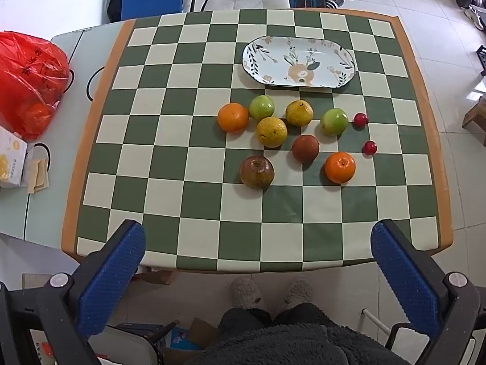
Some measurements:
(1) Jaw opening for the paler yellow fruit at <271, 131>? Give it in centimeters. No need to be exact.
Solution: Probably around 6 centimeters.
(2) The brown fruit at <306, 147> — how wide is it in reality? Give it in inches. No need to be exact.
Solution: Just about 2 inches.
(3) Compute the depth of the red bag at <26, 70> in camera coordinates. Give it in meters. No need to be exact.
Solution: Around 0.46 meters.
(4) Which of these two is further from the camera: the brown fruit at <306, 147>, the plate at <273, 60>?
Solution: I think the plate.
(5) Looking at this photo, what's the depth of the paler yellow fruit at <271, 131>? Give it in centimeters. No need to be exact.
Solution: The depth is 52 centimeters.
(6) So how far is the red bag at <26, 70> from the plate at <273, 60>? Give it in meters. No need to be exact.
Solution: Roughly 0.62 meters in a straight line.
